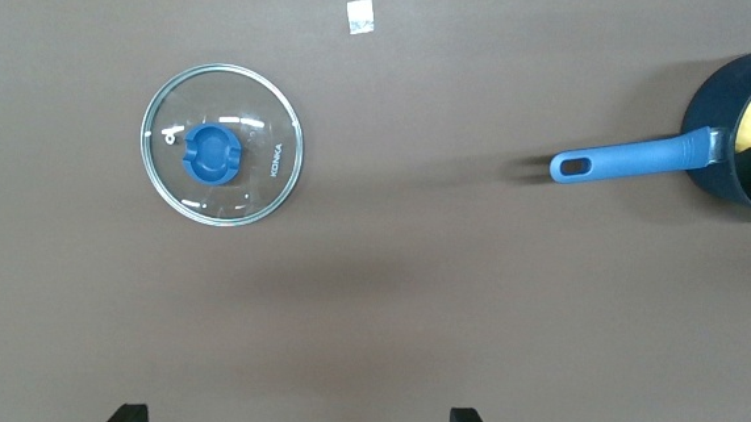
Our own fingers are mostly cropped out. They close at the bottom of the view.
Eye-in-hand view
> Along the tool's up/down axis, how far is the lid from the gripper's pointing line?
up: 0.100 m
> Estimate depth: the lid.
0.493 m
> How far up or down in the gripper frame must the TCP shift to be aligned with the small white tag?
up: 0.238 m
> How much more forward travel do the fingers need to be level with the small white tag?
0.370 m
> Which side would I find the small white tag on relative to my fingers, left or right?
right
